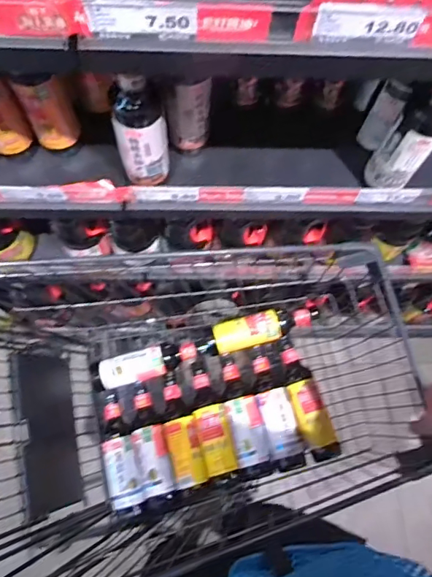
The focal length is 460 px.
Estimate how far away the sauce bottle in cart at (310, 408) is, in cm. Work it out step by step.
Endpoints: (283, 341), (327, 459)
Physical span ≈ 25.6 cm
Span in the image = √((327 - 283)² + (459 - 341)²) = 126 px
Depth = focal length × physical span / span in the image = 460 × 25.6 / 126 = 93.5 cm
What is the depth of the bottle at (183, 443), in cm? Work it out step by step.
Endpoints: (167, 383), (193, 487)
Physical span ≈ 22.1 cm
Span in the image = √((193 - 167)² + (487 - 383)²) = 107 px
Depth = focal length × physical span / span in the image = 460 × 22.1 / 107 = 95.0 cm
